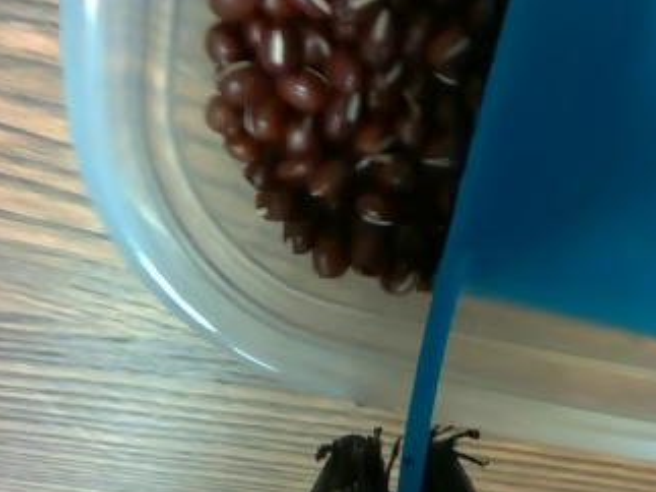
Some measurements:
Q: depth of pixel (x=263, y=438)
Answer in centimetres. Just the number.
A: 19.4
Q: Looking at this photo, what's the depth of pixel (x=254, y=387)? Answer in centimetres. Just the number.
A: 18.6
Q: Along the viewing direction, how far away is pixel (x=232, y=308)? Answer in centimetres. Just the number.
A: 17.2
Q: What's the distance from my viewpoint to pixel (x=13, y=175)? Answer in centimetres. Just the number.
A: 16.1
Q: How far from the camera would you say pixel (x=252, y=251) is? Answer in centimetres. Just the number.
A: 16.5
Q: Pixel (x=356, y=379) — depth? Answer in centimetres. Just the number.
A: 18.0
